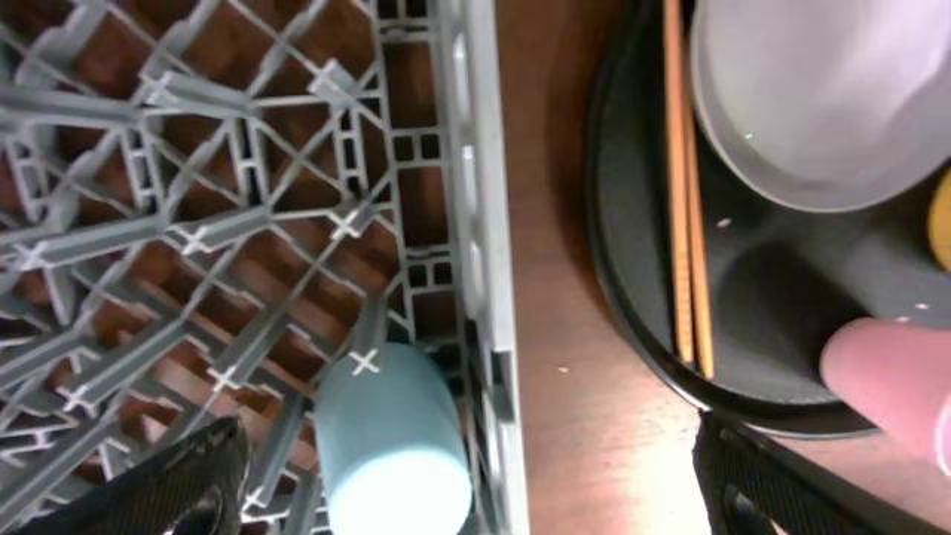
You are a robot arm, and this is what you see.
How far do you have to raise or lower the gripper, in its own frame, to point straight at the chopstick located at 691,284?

Move 66 millimetres down.

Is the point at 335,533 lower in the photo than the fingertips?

Yes.

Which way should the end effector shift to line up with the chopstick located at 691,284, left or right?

Right for the chopstick located at 691,284.

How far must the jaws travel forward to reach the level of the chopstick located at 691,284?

The chopstick located at 691,284: 189 millimetres.

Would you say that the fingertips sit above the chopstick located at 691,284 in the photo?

No.

